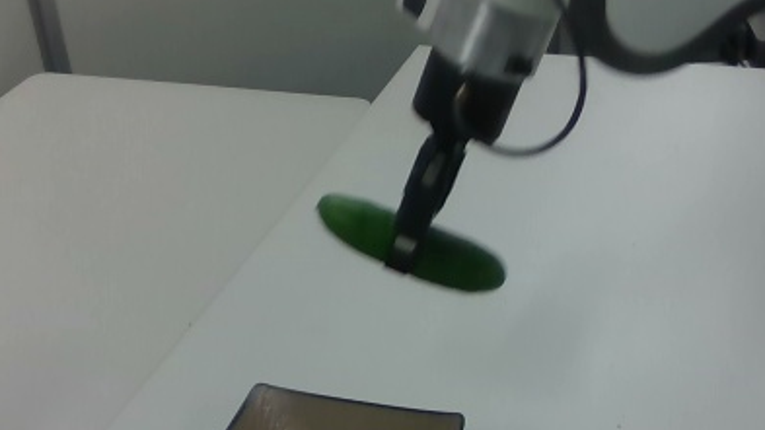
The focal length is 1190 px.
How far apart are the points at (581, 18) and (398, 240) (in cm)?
24.8
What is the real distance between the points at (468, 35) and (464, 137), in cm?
7.8
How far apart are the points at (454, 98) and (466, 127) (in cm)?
2.4
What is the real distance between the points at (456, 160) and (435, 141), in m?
0.031
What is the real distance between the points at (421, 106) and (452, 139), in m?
0.036
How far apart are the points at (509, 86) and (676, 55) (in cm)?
16.1
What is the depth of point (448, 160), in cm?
91.0
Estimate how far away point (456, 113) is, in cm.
89.5
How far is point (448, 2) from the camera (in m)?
0.869
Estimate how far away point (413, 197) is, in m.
0.908
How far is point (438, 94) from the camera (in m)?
0.896
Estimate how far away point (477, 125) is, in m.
0.900
